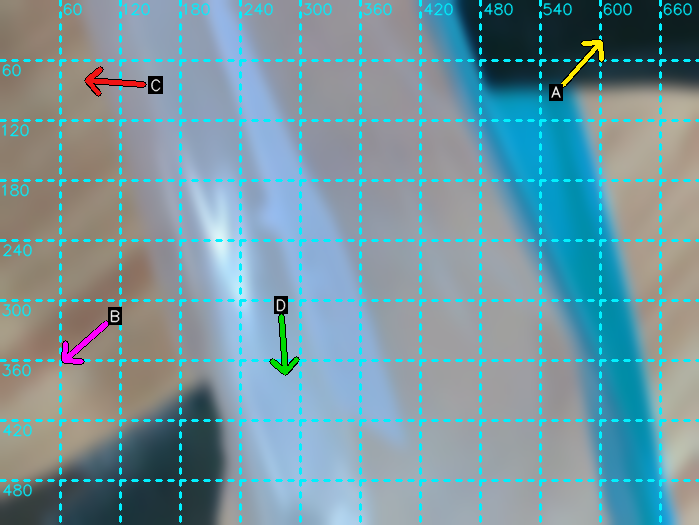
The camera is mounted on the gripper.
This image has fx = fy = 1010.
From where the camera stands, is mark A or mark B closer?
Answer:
Mark A
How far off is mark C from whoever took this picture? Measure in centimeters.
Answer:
39.8 cm
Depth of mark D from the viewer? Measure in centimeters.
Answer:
36.7 cm
